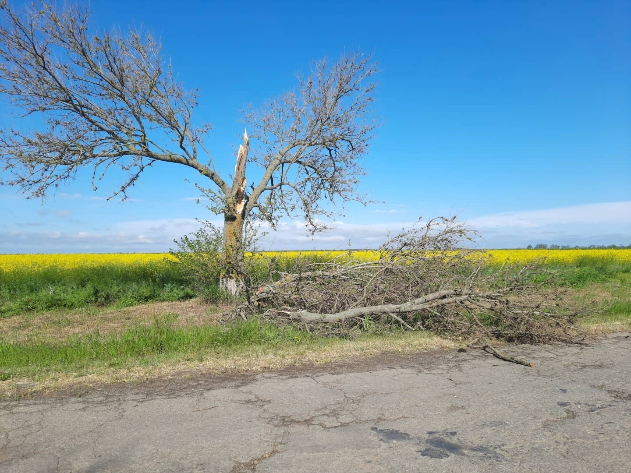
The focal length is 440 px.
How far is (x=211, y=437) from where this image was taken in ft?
12.5

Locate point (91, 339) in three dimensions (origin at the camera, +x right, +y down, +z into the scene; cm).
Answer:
(-394, 181, 771)

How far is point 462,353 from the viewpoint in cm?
689

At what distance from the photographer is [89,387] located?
17.4 ft

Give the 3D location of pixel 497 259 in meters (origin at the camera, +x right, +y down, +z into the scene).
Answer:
(8.38, 1.06, 20.23)

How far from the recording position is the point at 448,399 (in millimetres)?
4773

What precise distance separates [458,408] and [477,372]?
5.07ft

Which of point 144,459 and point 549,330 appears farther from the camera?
point 549,330

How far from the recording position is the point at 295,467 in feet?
10.8

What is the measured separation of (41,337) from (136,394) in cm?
534

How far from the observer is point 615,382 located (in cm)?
534

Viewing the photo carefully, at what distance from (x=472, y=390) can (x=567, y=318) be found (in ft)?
12.8

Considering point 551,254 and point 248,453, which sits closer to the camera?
point 248,453

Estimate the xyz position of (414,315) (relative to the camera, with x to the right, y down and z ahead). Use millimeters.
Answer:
(1981, 1586, 8797)

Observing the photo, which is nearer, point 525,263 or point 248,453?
point 248,453

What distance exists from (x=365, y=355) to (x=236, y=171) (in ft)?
27.1

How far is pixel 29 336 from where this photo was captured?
8.98 metres

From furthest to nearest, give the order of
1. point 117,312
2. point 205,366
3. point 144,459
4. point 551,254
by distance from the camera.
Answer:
point 551,254 → point 117,312 → point 205,366 → point 144,459

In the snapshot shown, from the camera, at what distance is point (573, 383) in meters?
5.32

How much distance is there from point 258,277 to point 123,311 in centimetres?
449

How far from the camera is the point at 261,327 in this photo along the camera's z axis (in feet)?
26.8

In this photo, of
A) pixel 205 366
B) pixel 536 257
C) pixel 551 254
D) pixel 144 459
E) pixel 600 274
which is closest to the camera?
pixel 144 459

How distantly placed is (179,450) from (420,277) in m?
6.69
